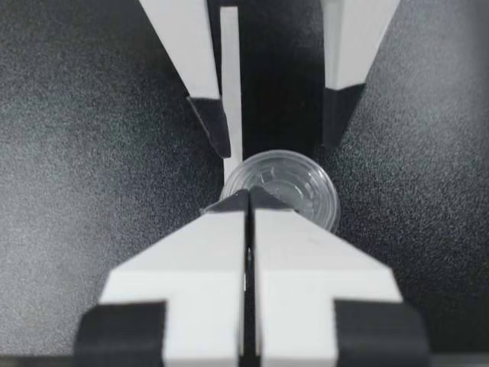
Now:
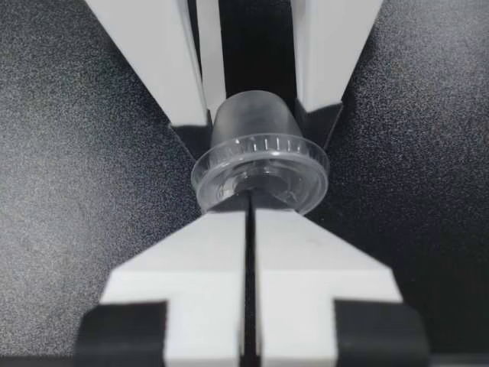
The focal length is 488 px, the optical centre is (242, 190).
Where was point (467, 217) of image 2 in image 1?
[443, 265]
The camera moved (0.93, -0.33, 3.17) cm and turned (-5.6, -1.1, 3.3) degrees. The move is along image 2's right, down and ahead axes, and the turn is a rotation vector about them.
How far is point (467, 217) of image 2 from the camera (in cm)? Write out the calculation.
Match in image 1: (443, 265)
Lens distortion: small
With the camera's turn undone = (443, 265) rotated by (5.6, 1.1, -3.3) degrees = (455, 205)
Shift in x = 455 - 467 = -12 px
Pixels from centre = 455 - 242 = 213 px
Depth = (focal length · move right - pixels from centre · move ahead) / shift = (488 · 0.93 - 213 · 3.17) / (-12) = (453.84 - 675.21) / (-12) = -221.37 / (-12) = 18.4 cm
